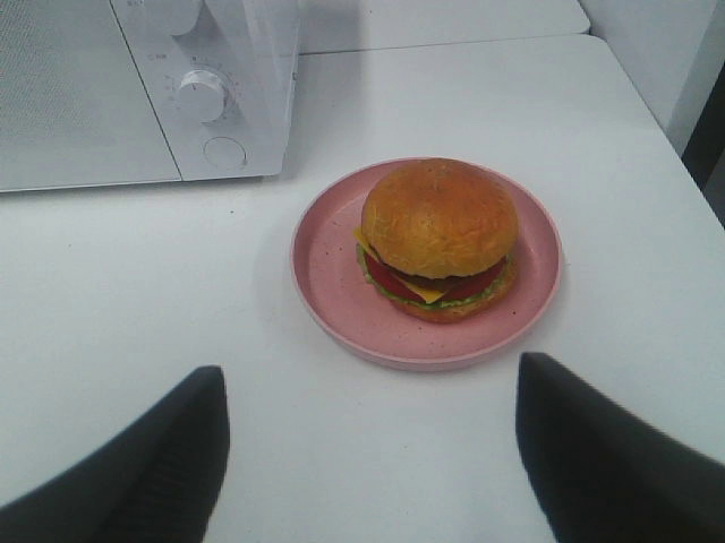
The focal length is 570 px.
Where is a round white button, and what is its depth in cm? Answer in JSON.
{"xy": [224, 153], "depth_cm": 49.4}
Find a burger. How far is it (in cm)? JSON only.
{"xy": [436, 234], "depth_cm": 34.6}
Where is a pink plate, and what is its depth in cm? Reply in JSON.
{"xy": [346, 306], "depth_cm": 42.7}
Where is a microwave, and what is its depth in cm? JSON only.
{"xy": [125, 91], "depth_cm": 44.6}
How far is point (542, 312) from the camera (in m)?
0.39
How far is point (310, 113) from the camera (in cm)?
61.3
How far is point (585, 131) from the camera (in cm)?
56.8
